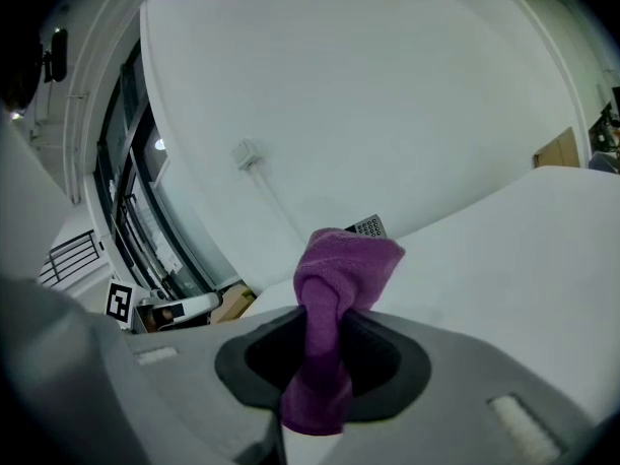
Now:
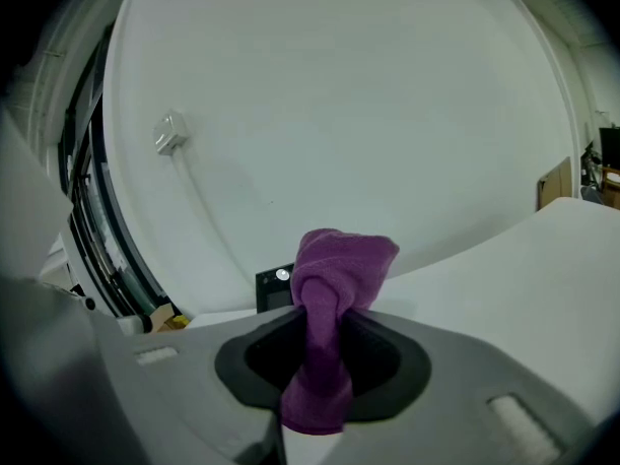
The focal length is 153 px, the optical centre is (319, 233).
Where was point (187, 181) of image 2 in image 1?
[264, 187]
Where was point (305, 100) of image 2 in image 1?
[343, 129]
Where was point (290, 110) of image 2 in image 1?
[334, 137]
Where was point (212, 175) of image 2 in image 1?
[284, 182]
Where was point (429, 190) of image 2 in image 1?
[430, 177]
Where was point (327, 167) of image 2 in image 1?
[361, 171]
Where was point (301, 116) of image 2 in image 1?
[342, 140]
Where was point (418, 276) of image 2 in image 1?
[424, 231]
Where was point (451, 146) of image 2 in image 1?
[442, 145]
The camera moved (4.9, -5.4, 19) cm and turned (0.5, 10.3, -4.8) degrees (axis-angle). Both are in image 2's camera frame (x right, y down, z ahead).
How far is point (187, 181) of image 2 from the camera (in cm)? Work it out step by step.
In image 1: (264, 187)
Lens distortion: too large to triangulate
Depth by eye: about 30.2 cm
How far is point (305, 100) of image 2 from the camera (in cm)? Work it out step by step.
In image 1: (343, 129)
Lens distortion: too large to triangulate
Depth by eye: about 24.4 cm
